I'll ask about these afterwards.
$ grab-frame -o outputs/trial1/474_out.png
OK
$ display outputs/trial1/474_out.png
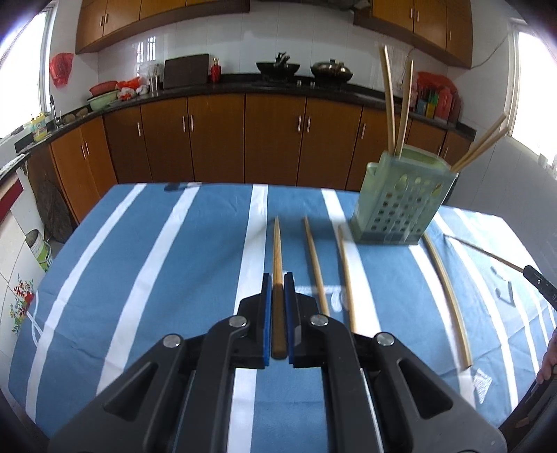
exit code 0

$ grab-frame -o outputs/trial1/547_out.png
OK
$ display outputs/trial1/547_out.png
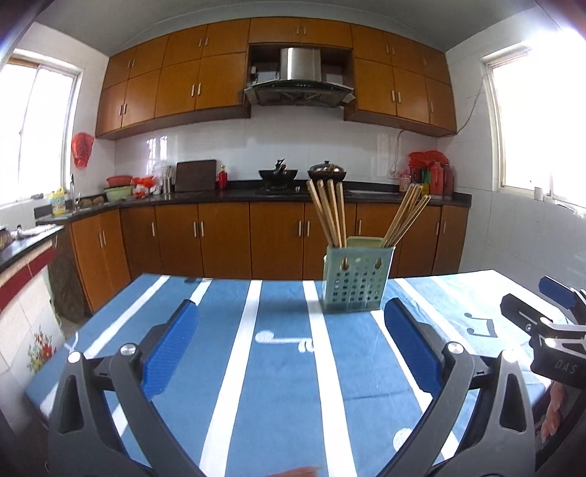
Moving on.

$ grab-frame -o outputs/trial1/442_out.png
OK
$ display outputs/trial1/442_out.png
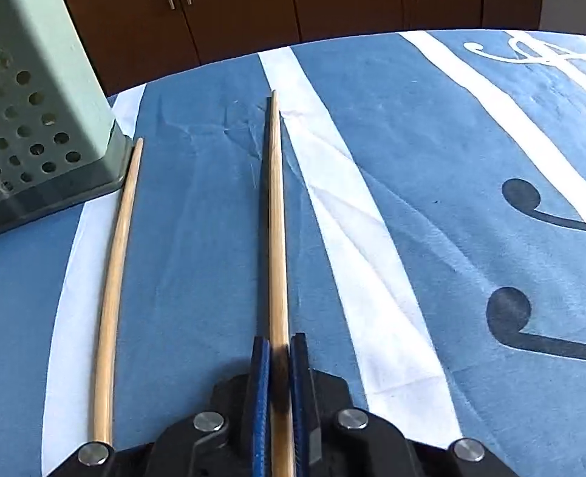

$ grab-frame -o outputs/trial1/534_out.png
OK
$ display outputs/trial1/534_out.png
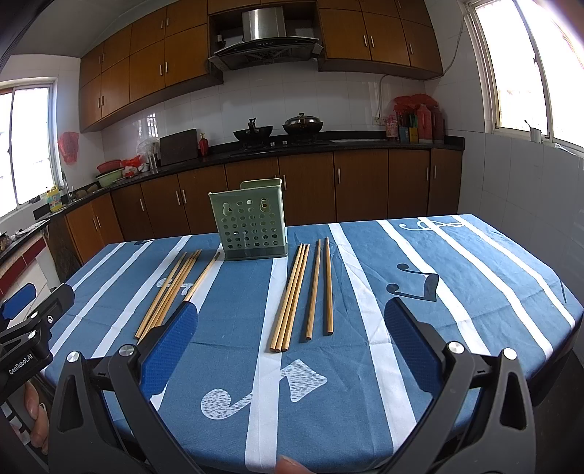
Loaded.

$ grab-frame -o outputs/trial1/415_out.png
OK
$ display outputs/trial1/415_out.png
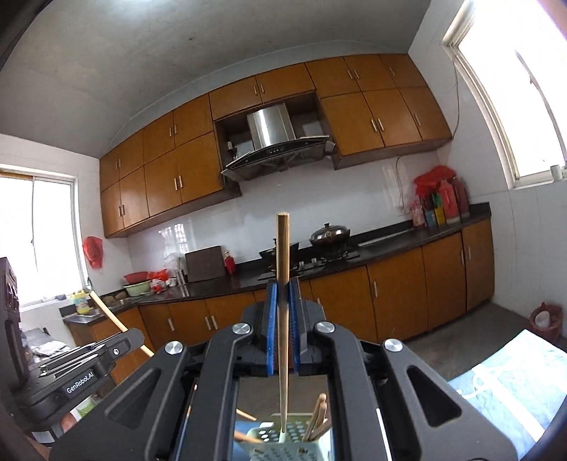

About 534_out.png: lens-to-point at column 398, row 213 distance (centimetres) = 159.5
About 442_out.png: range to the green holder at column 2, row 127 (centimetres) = 14.8
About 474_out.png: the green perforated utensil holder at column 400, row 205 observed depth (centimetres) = 25.1
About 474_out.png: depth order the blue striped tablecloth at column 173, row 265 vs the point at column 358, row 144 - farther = point at column 358, row 144
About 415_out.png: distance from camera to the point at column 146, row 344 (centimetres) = 144.7
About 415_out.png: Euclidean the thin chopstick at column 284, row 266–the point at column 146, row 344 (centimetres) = 203.6
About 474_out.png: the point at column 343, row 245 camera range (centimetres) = 28.6
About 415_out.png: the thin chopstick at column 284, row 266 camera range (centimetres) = 11.3
